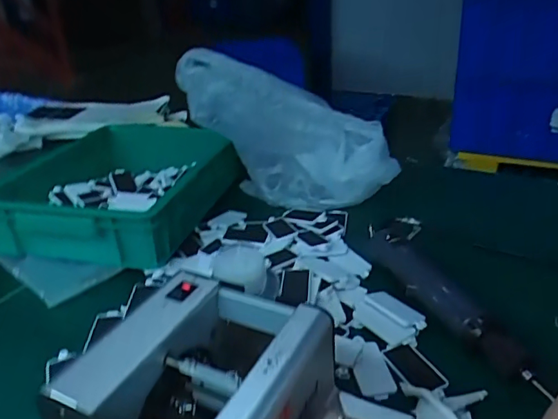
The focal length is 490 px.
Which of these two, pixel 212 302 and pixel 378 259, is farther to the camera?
pixel 378 259

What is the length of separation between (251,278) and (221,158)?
0.458 metres

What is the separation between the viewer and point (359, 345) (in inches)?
18.73

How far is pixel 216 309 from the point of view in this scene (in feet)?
1.140

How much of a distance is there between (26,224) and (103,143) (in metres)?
0.337

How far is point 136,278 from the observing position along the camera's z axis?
59.9 cm

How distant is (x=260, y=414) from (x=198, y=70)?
0.516m

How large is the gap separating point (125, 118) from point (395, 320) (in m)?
0.750

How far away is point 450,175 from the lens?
120.1 cm

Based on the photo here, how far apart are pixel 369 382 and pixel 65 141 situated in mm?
864

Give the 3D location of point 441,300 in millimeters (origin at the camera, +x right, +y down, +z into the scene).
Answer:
(161, 90, 492)

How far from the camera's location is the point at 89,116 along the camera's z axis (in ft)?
3.458

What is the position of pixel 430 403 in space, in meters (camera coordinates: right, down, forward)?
(0.115, 0.147, 0.375)

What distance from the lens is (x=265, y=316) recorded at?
0.331m

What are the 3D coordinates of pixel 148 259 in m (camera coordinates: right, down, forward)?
(-0.155, 0.059, 0.589)

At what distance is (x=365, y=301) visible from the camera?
1.733 feet

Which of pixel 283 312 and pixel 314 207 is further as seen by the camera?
pixel 314 207

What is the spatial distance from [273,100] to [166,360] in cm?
43.4

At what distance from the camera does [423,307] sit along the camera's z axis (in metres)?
0.503

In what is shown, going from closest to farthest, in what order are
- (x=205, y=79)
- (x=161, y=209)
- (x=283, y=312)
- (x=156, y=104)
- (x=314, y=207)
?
(x=283, y=312) < (x=161, y=209) < (x=205, y=79) < (x=314, y=207) < (x=156, y=104)

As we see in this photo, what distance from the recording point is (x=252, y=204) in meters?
0.787

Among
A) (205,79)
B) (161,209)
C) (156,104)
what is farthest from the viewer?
(156,104)
